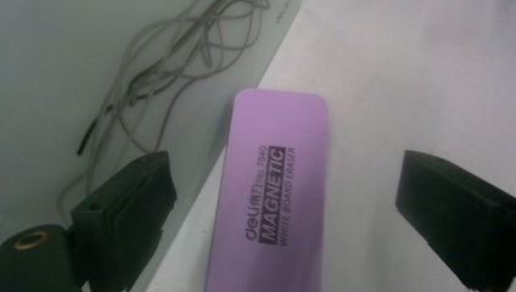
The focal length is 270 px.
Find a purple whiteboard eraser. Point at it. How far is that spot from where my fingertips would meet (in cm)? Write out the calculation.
Where the fingertips would meet: pixel (280, 163), depth: about 11.4 cm
Purple whiteboard eraser: pixel (268, 235), depth: about 12.1 cm
Forward = object depth - fingertip depth = 12.1 - 11.4 = 0.7 cm
Right of the fingertips: about -0.5 cm
Down from the fingertips: about 3.4 cm
Distance = sqrt(forward^2 + right^2 + down^2) = sqrt(0.7^2 + (-0.5)^2 + 3.4^2) = 3.5 cm
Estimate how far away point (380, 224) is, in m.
0.15
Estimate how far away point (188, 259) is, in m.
0.14
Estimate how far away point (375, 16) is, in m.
0.19
